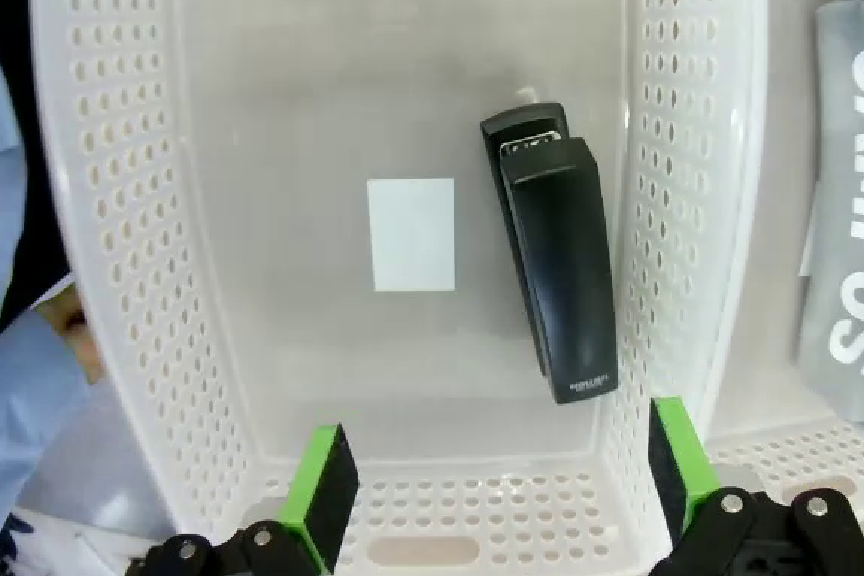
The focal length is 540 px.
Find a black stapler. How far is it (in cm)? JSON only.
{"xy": [554, 272], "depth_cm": 18.1}
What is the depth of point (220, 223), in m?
0.221
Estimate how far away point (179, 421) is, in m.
0.204
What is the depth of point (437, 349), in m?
0.250
